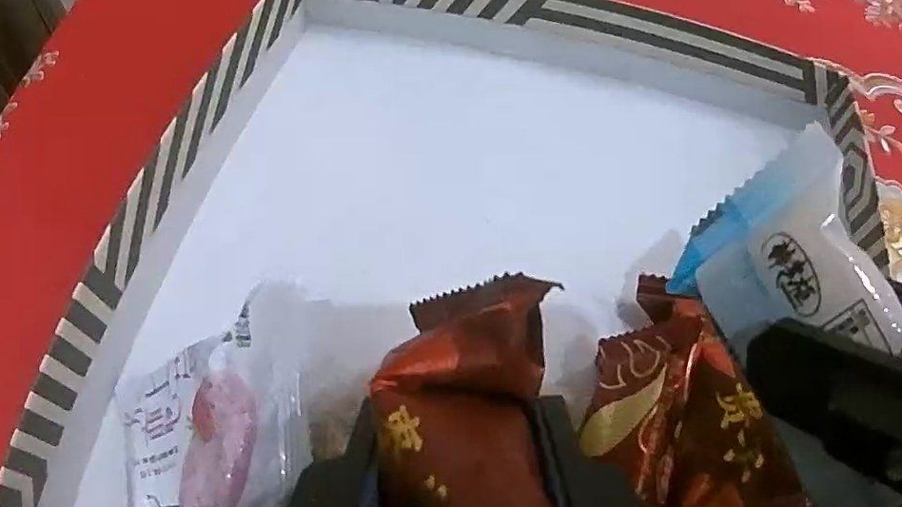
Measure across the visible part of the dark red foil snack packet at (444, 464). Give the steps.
Physical size ≈ 2.7 cm
Edges: (379, 469), (539, 458)
Size in pixels = √((539 - 379)² + (469 - 458)²) = 160 px
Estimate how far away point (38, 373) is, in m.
0.121
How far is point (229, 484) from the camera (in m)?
0.109
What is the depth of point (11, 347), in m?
0.160
